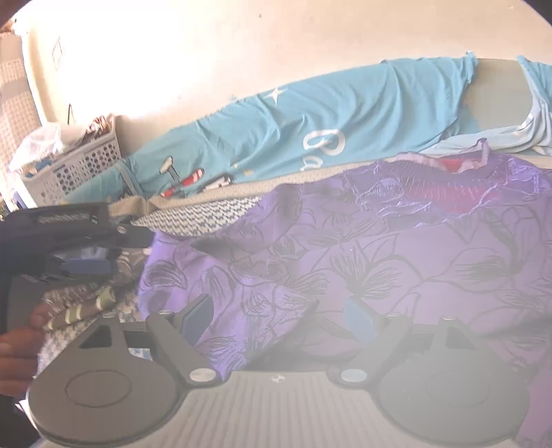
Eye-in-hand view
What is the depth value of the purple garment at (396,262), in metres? Roughly 0.192 metres
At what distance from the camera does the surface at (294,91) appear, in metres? Roughly 0.389 metres
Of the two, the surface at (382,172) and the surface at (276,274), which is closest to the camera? The surface at (276,274)
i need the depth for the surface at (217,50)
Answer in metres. Roughly 0.457 metres
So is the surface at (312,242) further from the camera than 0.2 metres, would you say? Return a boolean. True
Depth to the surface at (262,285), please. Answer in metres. Roughly 0.204 metres
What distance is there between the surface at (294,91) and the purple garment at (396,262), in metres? Roughly 0.343 metres
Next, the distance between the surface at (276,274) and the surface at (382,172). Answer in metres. Roughly 0.183 metres
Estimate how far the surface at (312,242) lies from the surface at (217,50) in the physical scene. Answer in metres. Roughly 0.508 metres
